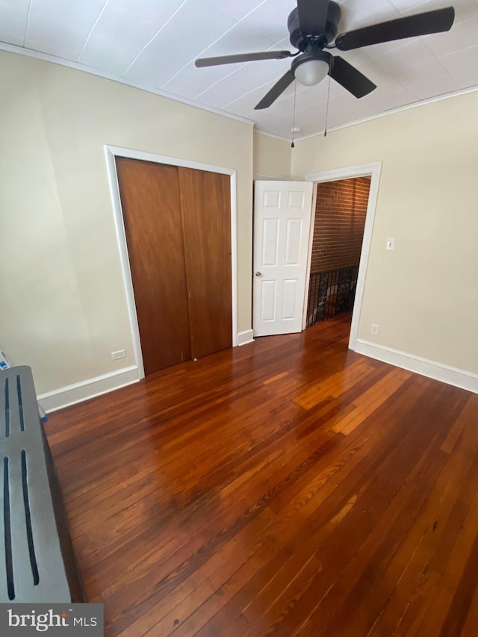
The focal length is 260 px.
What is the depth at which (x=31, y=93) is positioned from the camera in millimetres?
1752

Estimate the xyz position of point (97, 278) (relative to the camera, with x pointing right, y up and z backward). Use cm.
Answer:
(-122, 35, -225)

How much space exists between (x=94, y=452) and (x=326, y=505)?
1.54 meters

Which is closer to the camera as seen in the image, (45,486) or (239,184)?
(45,486)

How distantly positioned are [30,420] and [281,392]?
1.88 metres

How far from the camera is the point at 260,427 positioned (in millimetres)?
2025

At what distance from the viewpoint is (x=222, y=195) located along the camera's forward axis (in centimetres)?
286

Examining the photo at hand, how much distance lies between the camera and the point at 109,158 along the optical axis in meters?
2.11

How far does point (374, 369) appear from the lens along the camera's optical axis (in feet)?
9.37

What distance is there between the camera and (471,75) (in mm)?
1962

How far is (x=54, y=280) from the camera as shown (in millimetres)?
2047

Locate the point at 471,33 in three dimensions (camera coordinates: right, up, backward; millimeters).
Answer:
(1399, 1711, -1573)

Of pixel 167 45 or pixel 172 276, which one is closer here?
pixel 167 45

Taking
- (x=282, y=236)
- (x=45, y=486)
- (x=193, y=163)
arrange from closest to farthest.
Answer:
(x=45, y=486) < (x=193, y=163) < (x=282, y=236)

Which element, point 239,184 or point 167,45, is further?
point 239,184

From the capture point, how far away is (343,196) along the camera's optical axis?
4184mm

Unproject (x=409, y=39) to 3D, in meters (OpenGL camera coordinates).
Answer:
(1.05, 1.72, -1.61)

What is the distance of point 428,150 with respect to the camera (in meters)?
2.41

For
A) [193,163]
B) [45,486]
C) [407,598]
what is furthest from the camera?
[193,163]

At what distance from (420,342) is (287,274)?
1.72m

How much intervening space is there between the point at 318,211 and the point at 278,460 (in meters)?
3.33

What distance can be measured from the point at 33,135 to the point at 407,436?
11.2 feet

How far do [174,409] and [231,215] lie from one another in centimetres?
214
